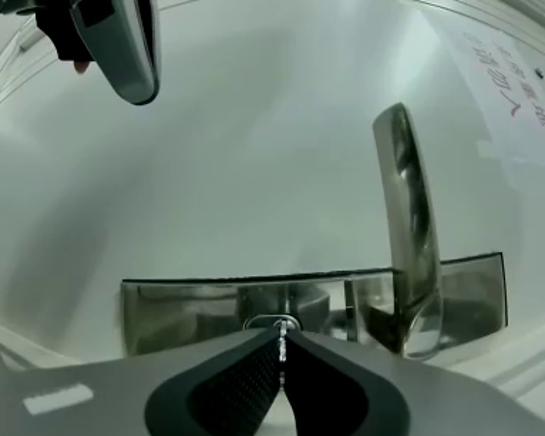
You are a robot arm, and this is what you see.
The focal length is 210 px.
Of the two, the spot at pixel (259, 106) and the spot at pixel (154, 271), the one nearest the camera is the spot at pixel (154, 271).
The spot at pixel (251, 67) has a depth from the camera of 206 mm.
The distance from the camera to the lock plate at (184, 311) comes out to 150 mm.
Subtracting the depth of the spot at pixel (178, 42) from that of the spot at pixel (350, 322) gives -104 mm.
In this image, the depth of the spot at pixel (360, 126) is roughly 177 mm.
